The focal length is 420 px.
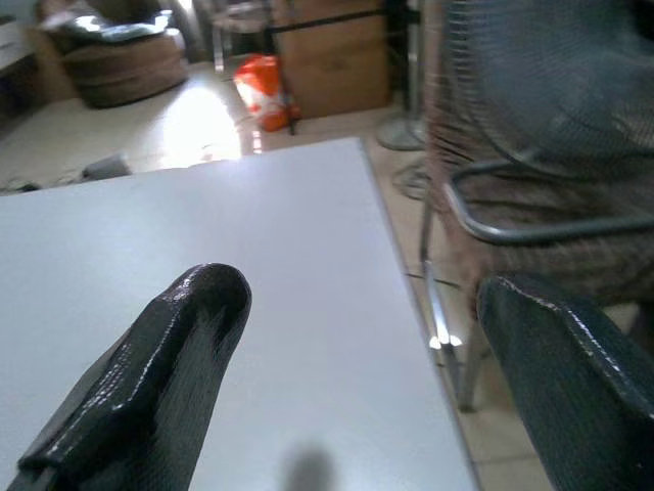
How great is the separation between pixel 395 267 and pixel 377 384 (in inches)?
2.67

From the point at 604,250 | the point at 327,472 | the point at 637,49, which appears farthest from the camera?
the point at 604,250

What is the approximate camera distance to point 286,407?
170 millimetres

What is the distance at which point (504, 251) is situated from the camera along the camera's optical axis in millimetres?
595

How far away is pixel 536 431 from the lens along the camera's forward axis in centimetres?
8.0

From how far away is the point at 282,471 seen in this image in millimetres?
152

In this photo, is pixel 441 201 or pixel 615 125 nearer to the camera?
pixel 615 125

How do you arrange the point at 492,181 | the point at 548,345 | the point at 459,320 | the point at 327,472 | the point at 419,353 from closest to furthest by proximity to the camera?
the point at 548,345
the point at 327,472
the point at 419,353
the point at 492,181
the point at 459,320

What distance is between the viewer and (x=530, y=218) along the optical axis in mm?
632

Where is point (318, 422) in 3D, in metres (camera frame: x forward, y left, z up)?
(0.165, 0.005, -0.069)

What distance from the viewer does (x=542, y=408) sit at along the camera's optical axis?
3.08 inches

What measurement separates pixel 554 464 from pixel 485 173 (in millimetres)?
737

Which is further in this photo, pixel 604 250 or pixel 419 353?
pixel 604 250

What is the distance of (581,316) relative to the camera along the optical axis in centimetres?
7.1

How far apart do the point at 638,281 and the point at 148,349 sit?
688 millimetres

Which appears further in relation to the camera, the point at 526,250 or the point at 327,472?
the point at 526,250

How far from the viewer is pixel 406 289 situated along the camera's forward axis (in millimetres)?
210

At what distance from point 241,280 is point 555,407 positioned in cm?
6.9

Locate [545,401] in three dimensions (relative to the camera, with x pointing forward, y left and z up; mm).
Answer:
(77, -39, -28)

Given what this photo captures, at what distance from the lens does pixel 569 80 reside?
0.496 metres

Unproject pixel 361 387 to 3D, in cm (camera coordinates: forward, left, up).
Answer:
(17.5, -1.2, -5.8)

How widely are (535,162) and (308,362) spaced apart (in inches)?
20.61

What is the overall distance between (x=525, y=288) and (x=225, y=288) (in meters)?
0.062
